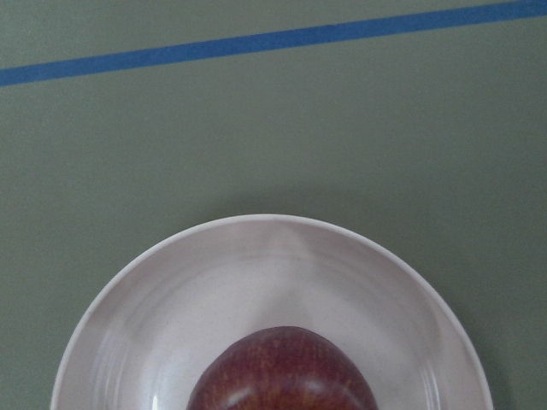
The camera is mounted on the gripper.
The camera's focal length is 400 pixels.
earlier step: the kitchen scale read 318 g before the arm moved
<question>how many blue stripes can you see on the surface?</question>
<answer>there is one blue stripe.</answer>
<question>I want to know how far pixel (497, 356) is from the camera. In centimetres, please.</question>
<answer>The depth is 20.1 cm.</answer>
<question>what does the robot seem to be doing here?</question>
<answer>picking up or placing an apple on a plate</answer>
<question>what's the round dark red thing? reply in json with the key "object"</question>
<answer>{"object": "apple"}</answer>
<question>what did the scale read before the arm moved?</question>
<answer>the scale read 318 g.</answer>
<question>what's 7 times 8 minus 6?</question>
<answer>it's 50</answer>
